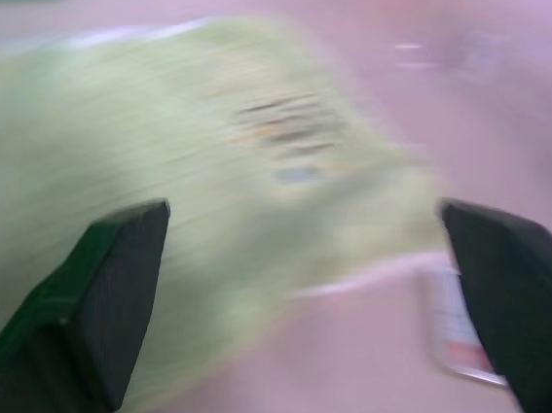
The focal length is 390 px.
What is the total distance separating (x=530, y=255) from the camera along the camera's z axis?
0.224ft

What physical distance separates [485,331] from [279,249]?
0.250 ft

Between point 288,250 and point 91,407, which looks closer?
point 91,407

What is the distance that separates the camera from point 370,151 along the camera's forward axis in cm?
20.5

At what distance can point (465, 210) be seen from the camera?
0.288 feet

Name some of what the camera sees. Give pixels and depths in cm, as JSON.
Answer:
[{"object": "cloth", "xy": [202, 158], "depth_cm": 15.9}]

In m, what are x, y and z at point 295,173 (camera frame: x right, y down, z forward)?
(0.009, -0.015, 0.175)

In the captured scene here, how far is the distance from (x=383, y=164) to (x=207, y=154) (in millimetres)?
93

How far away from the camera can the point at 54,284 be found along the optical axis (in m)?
0.062

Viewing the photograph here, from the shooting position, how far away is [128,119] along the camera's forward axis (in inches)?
6.35

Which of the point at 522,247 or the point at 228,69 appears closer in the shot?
the point at 522,247

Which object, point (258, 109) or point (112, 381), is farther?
point (258, 109)

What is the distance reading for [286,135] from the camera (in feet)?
0.621

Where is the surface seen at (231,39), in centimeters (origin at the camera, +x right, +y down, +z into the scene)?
(-2.8, -10.4, 23.5)

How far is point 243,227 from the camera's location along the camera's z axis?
143 millimetres

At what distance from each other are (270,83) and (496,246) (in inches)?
6.49

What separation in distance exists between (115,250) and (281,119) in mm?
142

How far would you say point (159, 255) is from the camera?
0.096 meters
